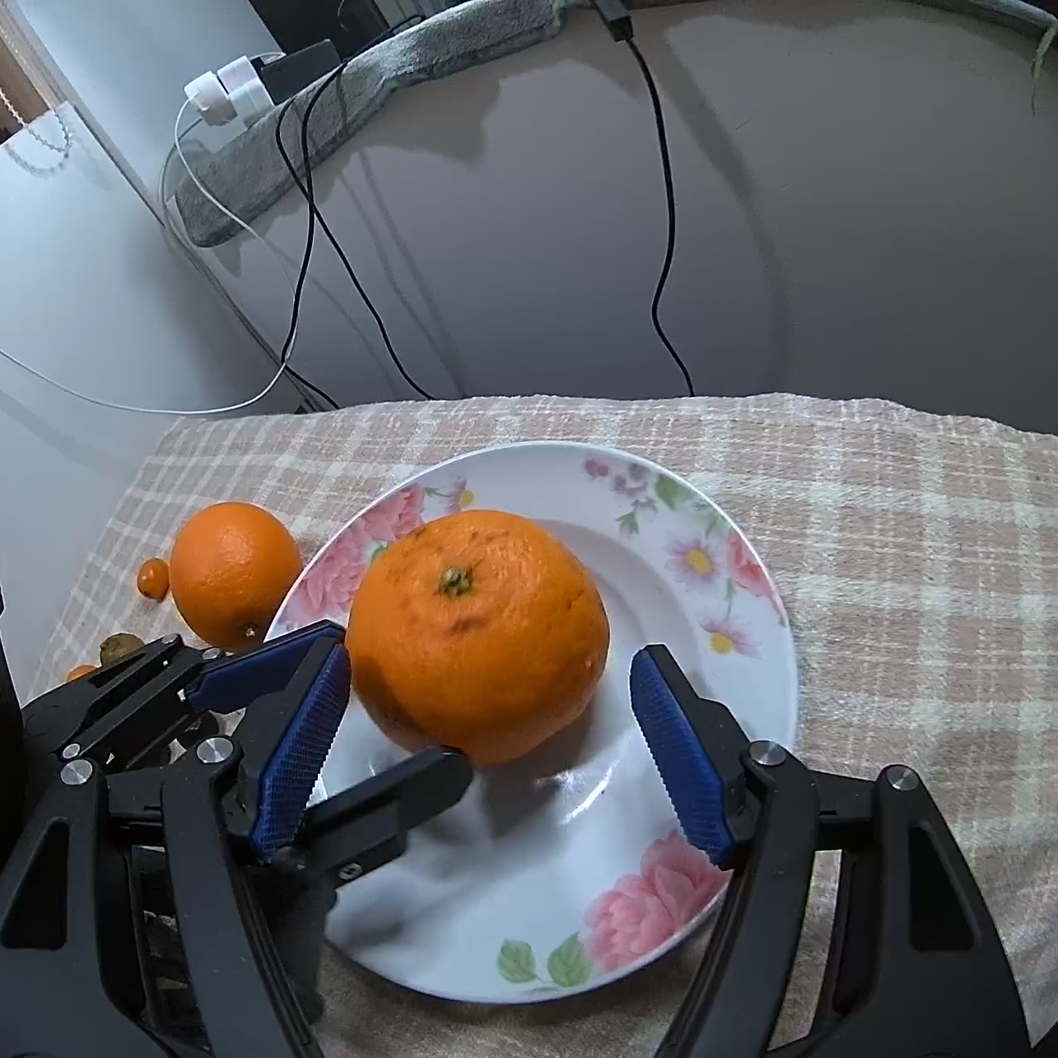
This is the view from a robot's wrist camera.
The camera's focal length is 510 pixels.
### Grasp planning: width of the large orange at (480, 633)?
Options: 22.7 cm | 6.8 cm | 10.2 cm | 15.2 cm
6.8 cm

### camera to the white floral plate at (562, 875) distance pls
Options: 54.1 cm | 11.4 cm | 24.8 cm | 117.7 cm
11.4 cm

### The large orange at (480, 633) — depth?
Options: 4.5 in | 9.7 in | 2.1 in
4.5 in

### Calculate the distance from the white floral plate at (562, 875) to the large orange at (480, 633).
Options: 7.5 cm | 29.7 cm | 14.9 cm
7.5 cm

